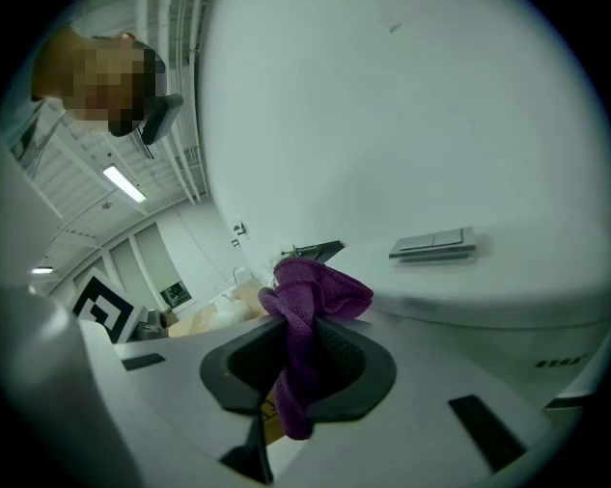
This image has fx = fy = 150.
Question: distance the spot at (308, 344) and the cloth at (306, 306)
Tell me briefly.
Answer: 2.7 centimeters or so.

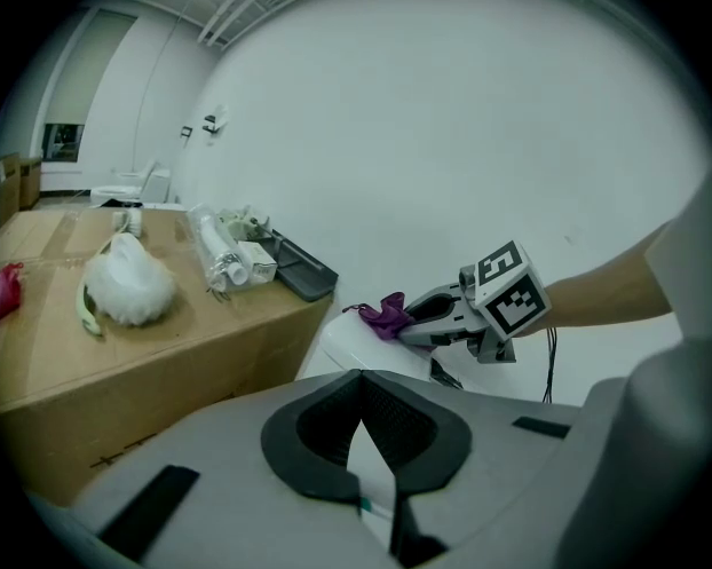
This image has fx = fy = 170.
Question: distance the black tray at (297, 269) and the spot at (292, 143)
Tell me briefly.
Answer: 42.5 centimeters or so.

